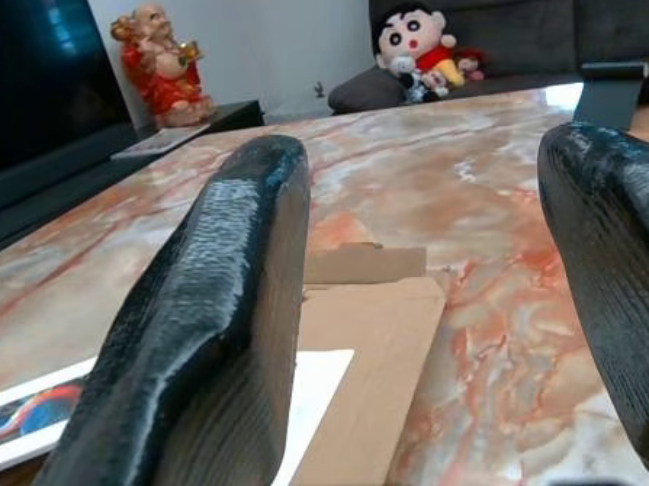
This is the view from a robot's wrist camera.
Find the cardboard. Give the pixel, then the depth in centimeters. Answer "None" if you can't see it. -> (373, 337), 34 cm
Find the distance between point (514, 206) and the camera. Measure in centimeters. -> 49 cm
